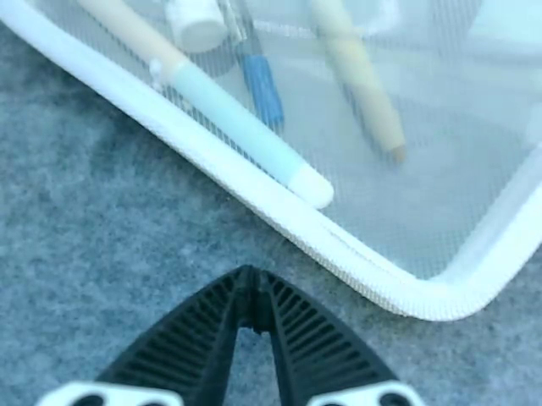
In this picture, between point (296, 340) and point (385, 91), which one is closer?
point (296, 340)

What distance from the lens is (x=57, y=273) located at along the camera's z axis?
14.2 centimetres

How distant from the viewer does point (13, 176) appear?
14.9cm

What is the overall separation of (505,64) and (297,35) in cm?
8.1

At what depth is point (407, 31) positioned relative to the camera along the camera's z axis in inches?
5.97

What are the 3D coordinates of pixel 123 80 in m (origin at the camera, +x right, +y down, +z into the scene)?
(-0.055, -0.043, 0.133)

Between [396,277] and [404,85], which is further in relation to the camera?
[404,85]

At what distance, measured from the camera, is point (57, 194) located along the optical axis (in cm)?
14.7

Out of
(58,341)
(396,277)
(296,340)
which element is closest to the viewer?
(296,340)

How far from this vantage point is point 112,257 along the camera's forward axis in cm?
14.2

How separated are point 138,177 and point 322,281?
0.080 metres

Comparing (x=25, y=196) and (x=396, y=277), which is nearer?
(x=396, y=277)

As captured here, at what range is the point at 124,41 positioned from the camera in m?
0.154

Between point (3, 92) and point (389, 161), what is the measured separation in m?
0.157

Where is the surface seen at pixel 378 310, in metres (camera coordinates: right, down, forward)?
(0.034, 0.038, 0.135)

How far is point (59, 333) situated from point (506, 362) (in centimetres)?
15.8

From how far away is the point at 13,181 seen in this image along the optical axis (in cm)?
14.8

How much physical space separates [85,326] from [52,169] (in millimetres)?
61

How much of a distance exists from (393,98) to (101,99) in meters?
0.115

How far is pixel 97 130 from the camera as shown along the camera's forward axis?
150 millimetres

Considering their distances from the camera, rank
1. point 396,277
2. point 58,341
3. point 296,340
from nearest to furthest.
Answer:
point 296,340
point 396,277
point 58,341

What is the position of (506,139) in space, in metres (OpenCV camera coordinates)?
(0.084, -0.024, 0.143)

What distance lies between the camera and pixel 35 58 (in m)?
0.157
